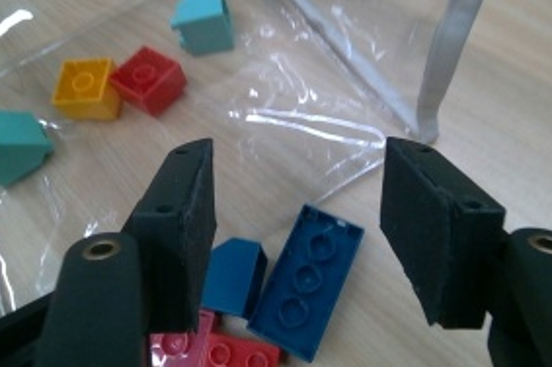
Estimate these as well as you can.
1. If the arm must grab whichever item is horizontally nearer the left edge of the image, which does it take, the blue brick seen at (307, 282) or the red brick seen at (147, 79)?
The red brick
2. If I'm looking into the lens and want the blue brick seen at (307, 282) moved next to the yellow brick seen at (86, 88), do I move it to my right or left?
Right
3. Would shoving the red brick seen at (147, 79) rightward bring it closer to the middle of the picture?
Yes
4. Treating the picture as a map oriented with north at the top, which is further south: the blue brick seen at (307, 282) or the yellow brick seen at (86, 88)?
The blue brick
